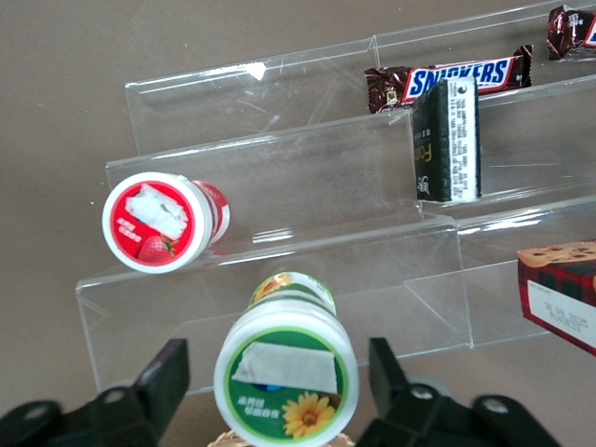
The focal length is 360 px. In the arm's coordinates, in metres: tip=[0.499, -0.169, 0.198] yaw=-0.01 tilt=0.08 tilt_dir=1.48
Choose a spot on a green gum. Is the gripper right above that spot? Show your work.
Green gum: at (284, 368)
Spot straight below the gripper: (279, 347)
Gap right in the image ≈ 0.003 m
Gap up in the image ≈ 0.002 m
Image right, in the arm's axes = (cos(yaw), sin(yaw)) = (cos(-0.01), sin(-0.01)) = (1.000, -0.010)
Image up, in the arm's axes = (-sin(yaw), cos(yaw)) = (0.010, 1.000)
Move = gap right × image right + gap up × image up = 0.003 × (1.000, -0.010) + 0.002 × (0.010, 1.000) = (0.003, 0.002) m
Goal = tip + move = (0.499, -0.169) + (0.003, 0.002) = (0.502, -0.167) m
Distance to move = √(0.003² + 0.002²) = 0.004 m
Lined up (within 0.02 m)? 0.004 < 0.02, so yes
